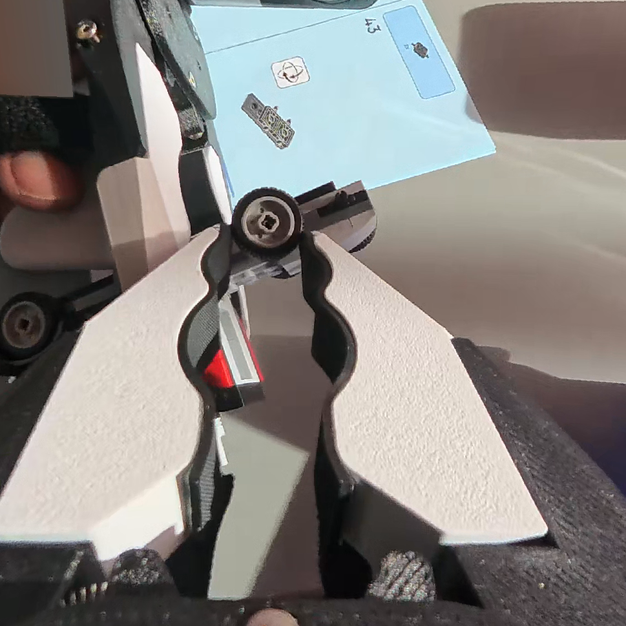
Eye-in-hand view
How far does the spot at pixel (x=22, y=402) sit from the spot at pixel (x=464, y=254)?
[A] 18.9 cm
[B] 9.7 cm
Answer: A
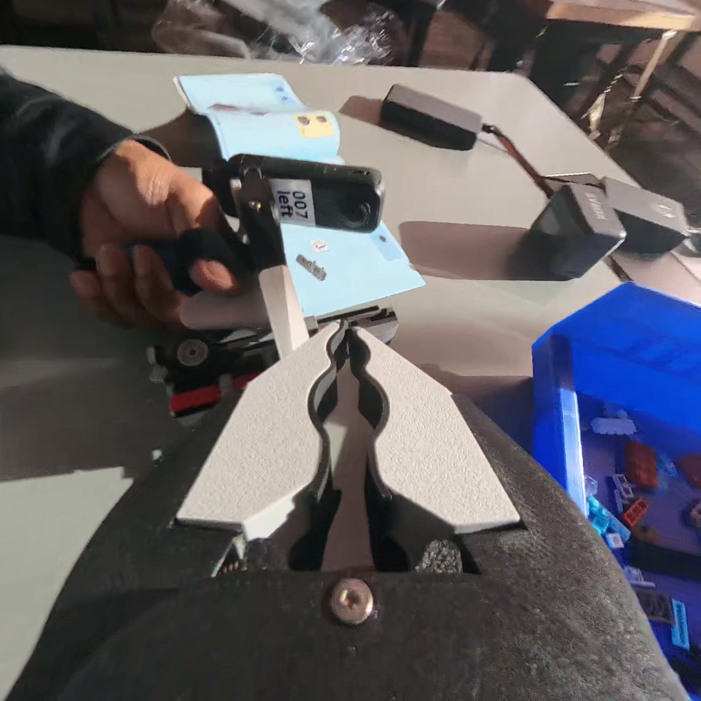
How far does the spot at pixel (x=319, y=49) sit from the car near (x=205, y=387)?
[A] 9.8 cm
[B] 43.8 cm
[C] 20.7 cm
[D] 92.7 cm
Answer: D
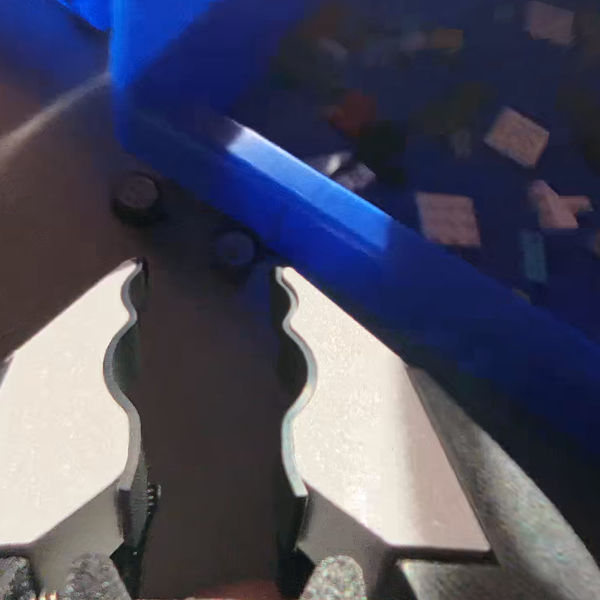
How far does the spot at pixel (x=381, y=448) sit from the spot at pixel (x=109, y=231)?
[A] 13.9 cm
[B] 7.7 cm
[C] 4.3 cm
[D] 2.3 cm
Answer: A
